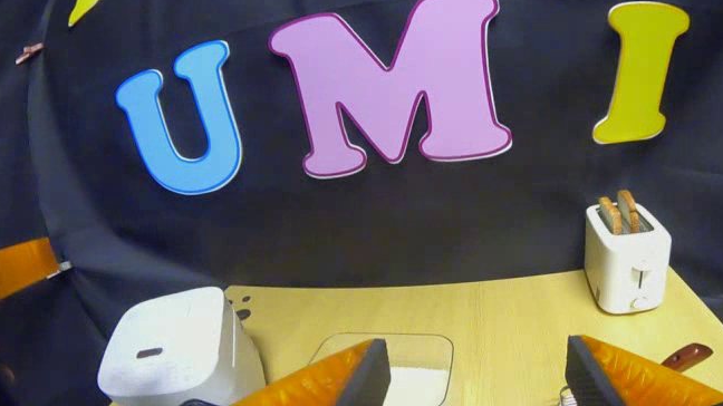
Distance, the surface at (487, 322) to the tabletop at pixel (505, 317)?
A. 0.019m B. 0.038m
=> B. 0.038m
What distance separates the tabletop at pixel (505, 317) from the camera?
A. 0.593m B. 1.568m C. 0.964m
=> A. 0.593m
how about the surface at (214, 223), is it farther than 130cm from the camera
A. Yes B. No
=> B. No
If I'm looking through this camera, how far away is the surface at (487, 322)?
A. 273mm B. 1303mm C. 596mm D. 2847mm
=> C. 596mm
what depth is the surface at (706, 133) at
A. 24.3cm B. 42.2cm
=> B. 42.2cm
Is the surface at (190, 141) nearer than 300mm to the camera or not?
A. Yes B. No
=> B. No
